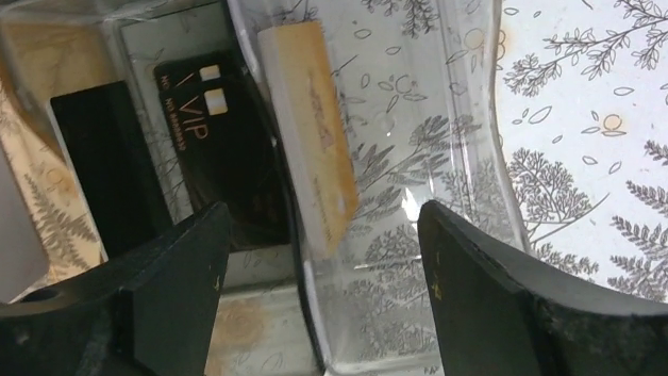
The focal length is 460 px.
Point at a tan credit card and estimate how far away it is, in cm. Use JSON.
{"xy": [291, 43], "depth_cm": 16.9}
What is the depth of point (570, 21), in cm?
19.6
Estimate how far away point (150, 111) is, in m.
0.218
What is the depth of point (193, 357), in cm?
10.9
